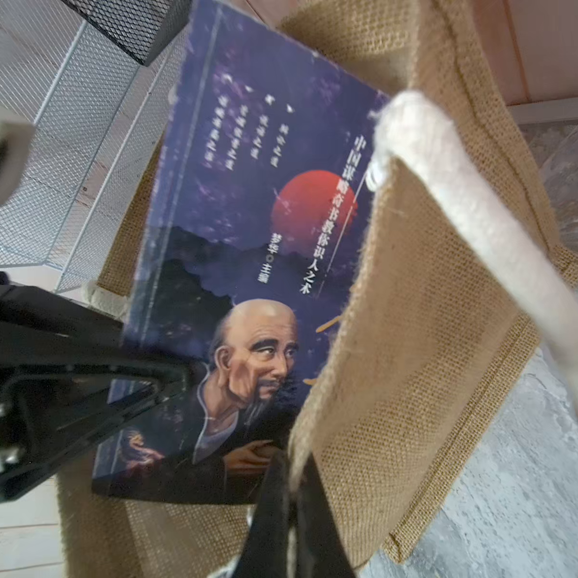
Give the horizontal offset in the image from the fingertips to the dark old-man portrait book at x=250, y=260. Say it as you would aloud.
=> left: nineteen millimetres
How far forward until the jaws are level with the dark old-man portrait book at x=250, y=260? Say it as you would aloud.
=> fifty-nine millimetres
